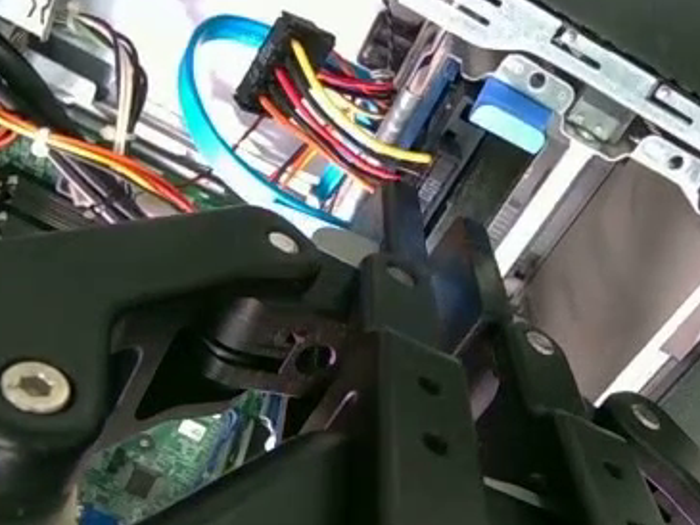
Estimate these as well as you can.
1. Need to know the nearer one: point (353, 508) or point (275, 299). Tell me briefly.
Point (353, 508) is nearer.
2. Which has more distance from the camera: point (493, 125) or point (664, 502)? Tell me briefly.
It would be point (493, 125).
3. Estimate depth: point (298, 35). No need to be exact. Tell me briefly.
I'd estimate 17 cm.
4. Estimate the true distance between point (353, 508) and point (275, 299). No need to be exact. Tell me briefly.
About 4 cm.
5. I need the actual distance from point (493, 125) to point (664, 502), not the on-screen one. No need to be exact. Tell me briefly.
Somewhere around 9 cm.
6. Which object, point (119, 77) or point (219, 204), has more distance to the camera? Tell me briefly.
Point (219, 204) sits farther back.
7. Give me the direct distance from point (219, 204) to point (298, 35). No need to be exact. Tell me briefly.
My estimate is 19 cm.
